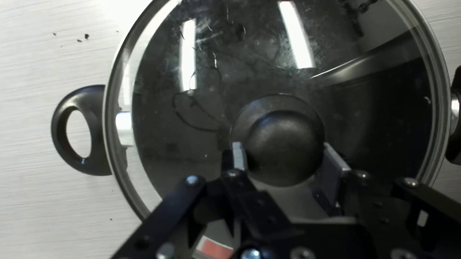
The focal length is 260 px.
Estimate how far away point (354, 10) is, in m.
0.187
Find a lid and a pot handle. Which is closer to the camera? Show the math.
Lid: pixel (282, 76), depth ≈ 19.7 cm
Pot handle: pixel (84, 100), depth ≈ 22.3 cm
Comparison: 19.7 < 22.3
Closer: lid
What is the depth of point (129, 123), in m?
0.211
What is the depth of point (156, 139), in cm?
21.3
